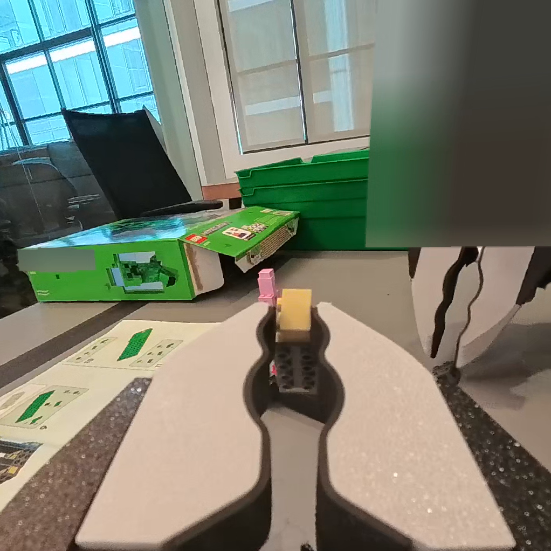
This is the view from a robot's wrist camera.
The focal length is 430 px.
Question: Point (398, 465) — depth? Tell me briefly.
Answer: Approximately 71 millimeters.

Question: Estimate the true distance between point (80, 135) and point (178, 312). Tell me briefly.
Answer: Straight line: 1078 millimeters.

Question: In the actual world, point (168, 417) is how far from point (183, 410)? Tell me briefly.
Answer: approx 3 millimeters

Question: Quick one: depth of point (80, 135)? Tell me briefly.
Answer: It's about 1378 millimeters away.

